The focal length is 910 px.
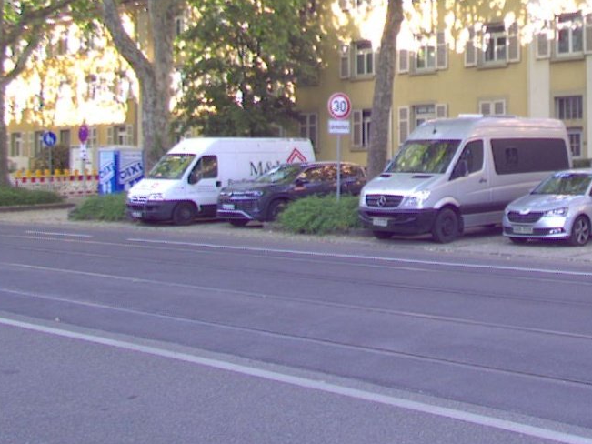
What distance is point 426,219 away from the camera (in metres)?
17.9

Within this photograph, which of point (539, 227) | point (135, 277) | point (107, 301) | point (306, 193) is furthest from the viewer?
point (306, 193)

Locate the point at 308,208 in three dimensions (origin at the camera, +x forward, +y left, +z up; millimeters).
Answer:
(21654, -362, 303)

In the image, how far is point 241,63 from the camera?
4466 cm

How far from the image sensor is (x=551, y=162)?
20517 millimetres

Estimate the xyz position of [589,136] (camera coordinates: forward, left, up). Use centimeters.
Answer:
(3009, -1012, 284)

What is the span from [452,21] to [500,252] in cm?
1982

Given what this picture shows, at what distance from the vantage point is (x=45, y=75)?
192 feet

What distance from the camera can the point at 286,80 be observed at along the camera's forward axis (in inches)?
1516

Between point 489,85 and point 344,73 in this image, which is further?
point 344,73

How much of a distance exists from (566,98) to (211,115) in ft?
51.5

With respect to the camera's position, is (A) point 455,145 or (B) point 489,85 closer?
(A) point 455,145

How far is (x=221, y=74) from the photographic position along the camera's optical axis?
127 ft

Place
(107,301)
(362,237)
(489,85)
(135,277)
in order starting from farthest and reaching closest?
(489,85) → (362,237) → (135,277) → (107,301)

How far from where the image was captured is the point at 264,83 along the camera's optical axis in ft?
128

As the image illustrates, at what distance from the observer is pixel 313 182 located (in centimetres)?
2479

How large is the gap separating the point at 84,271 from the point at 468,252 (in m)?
6.92

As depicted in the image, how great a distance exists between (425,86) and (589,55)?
7784 mm

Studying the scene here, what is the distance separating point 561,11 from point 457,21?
193 inches

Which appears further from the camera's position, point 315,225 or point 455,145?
point 315,225

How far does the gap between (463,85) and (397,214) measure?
1770 centimetres

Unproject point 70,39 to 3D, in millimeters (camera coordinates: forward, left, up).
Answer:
(55882, 12886, 10435)

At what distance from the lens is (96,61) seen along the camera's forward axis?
53795 mm
